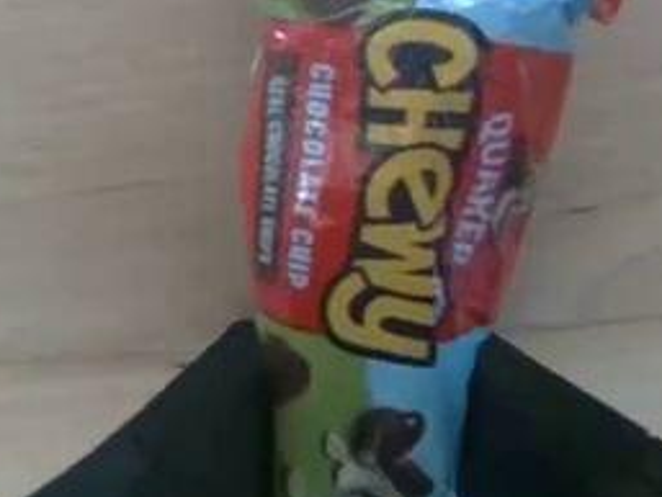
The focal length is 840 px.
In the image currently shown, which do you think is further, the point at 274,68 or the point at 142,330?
the point at 142,330

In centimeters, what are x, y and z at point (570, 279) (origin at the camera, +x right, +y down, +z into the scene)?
(2.9, 0.4, 10.2)

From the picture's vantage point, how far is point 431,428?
8.7 cm

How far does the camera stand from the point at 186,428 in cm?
7.0

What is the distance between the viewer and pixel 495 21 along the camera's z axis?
2.95 inches

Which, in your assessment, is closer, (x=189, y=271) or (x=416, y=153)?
(x=416, y=153)

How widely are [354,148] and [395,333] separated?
0.019 meters

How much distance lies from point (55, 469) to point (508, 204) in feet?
0.223

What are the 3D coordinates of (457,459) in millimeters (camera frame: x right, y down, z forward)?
(13, 23, 92)

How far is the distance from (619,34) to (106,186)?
6.0 centimetres

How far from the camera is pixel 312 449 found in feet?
0.288

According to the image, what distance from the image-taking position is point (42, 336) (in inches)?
3.97

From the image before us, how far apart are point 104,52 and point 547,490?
2.49 inches

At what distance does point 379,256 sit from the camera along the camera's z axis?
3.17 inches

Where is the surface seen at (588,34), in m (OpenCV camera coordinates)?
(0.028, -0.024, 0.092)

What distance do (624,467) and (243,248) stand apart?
0.049m

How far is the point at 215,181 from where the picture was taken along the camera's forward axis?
0.095 m

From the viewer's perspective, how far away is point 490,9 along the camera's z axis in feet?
0.245

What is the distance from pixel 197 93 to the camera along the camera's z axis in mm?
91

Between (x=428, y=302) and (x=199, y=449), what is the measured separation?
2.8 cm
